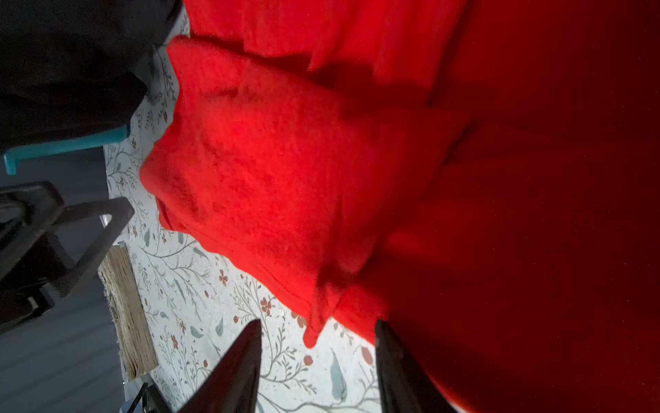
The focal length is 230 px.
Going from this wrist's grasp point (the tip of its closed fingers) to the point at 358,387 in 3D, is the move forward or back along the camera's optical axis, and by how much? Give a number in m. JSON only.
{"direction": "forward", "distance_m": 0.040}

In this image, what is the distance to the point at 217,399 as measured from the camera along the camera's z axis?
59 mm

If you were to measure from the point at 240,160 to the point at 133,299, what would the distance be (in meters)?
0.389

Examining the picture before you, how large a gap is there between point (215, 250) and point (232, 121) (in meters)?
0.089

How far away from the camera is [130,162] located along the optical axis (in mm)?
323

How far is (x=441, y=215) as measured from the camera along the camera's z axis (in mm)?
82

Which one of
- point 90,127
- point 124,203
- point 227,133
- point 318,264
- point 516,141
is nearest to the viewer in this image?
point 516,141

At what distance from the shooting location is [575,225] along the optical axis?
64 millimetres

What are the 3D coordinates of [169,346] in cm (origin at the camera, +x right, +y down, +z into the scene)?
(-20.5, 18.8, 32.1)

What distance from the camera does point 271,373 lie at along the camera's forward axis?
0.605ft

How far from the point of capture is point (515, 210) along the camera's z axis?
71 millimetres

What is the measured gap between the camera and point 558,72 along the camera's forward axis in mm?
66

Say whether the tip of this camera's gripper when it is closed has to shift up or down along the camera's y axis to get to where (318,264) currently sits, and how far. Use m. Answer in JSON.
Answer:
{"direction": "up", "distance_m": 0.022}

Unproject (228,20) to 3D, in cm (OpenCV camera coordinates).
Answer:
(-5.2, -9.8, 13.4)

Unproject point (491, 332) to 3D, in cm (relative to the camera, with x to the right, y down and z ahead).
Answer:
(5.8, 4.1, 7.7)

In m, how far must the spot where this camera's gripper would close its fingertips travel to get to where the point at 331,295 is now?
0.017

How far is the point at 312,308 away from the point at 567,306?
0.301ft

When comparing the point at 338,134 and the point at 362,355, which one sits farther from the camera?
the point at 362,355

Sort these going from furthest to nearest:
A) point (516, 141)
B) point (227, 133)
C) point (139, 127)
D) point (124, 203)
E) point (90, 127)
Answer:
point (139, 127) > point (90, 127) > point (124, 203) > point (227, 133) > point (516, 141)

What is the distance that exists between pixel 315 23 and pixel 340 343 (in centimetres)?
15.8

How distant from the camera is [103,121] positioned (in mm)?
218

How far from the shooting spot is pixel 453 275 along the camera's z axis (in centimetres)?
8.3

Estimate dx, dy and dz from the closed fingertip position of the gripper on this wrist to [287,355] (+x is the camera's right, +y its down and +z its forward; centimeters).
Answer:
(-2.1, 5.5, 7.5)

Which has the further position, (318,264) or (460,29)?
(318,264)

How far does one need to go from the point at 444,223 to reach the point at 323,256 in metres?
0.052

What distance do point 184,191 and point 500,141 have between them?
0.565 feet

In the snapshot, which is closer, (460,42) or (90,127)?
(460,42)
